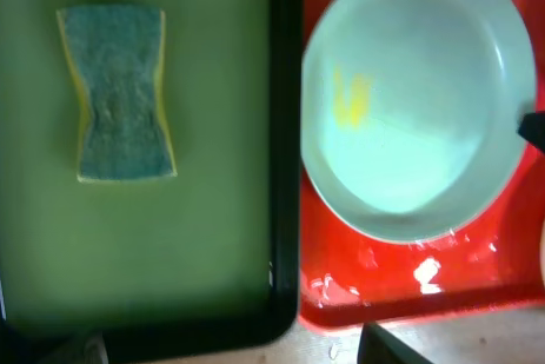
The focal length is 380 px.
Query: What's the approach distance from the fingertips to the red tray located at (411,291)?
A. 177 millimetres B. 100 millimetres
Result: A
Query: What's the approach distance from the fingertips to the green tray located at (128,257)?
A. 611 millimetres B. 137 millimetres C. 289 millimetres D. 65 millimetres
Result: B
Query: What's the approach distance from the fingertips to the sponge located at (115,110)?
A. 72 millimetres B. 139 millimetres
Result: B
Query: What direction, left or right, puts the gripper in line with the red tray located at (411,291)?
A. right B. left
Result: A
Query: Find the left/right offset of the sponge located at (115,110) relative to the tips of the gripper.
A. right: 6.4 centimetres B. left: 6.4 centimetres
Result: B
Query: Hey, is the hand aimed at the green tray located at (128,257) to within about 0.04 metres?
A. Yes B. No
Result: B
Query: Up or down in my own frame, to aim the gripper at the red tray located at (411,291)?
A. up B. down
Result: B
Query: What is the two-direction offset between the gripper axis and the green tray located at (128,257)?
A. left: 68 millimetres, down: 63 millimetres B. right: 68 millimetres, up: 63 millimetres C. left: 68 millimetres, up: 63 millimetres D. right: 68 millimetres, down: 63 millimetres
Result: A
